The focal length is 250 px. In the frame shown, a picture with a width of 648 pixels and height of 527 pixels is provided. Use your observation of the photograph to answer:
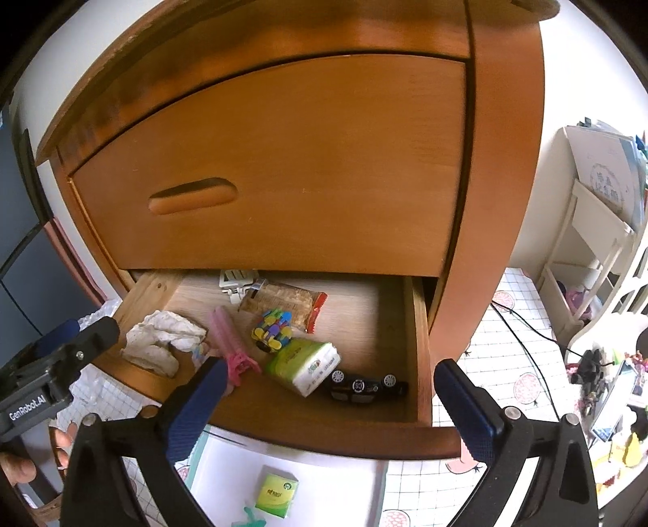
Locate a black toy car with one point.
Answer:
(367, 385)

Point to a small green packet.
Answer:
[276,493]

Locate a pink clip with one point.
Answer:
(233, 345)

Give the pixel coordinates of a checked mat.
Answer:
(506,345)

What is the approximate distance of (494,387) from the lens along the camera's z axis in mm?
360

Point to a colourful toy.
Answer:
(273, 328)

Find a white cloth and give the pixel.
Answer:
[162, 339]
